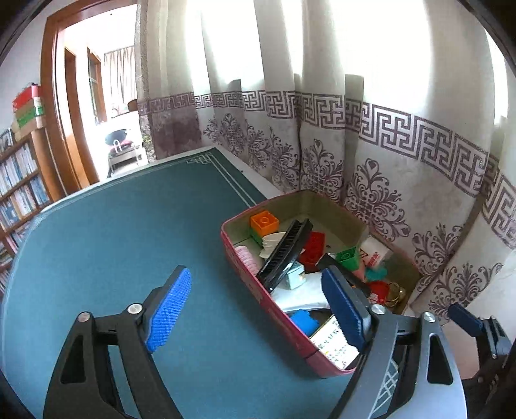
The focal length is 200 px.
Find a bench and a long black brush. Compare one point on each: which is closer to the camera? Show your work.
Bench: pixel (123, 232), depth ~ 34.0 cm
Long black brush: pixel (284, 255), depth ~ 21.9 cm
Comparison: 21.9 < 34.0
Closer: long black brush
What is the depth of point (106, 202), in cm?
42.5
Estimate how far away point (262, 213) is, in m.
0.31
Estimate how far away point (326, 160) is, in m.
0.28
